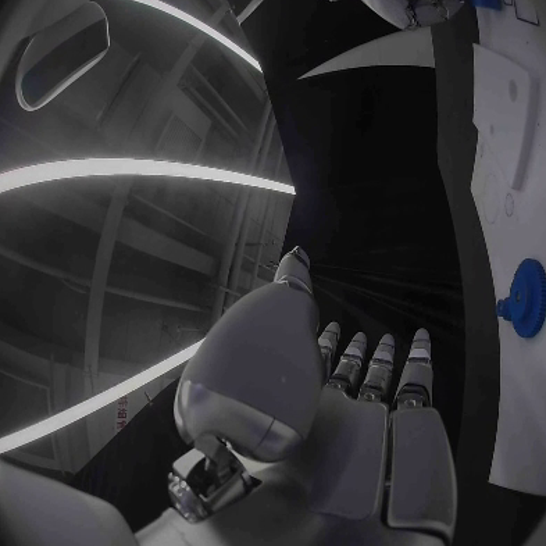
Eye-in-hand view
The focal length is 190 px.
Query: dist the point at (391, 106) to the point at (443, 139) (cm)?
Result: 72.6 cm
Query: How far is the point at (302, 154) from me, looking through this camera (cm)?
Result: 138.7 cm
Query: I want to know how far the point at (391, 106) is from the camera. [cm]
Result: 81.8 cm
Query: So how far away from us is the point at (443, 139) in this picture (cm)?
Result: 33.8 cm
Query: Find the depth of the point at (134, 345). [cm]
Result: 192.5 cm
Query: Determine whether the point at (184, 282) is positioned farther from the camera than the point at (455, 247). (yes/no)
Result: yes
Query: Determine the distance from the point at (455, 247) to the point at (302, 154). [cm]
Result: 119.6 cm
